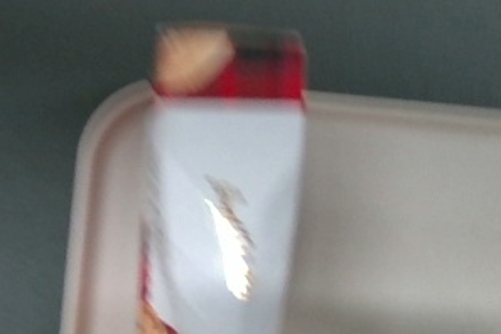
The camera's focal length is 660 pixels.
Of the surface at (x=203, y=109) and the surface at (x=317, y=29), the surface at (x=317, y=29) is lower.
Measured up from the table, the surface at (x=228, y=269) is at 10.0 cm.
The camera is 27.0 cm above the table.
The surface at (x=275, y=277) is 9.8 cm above the table.
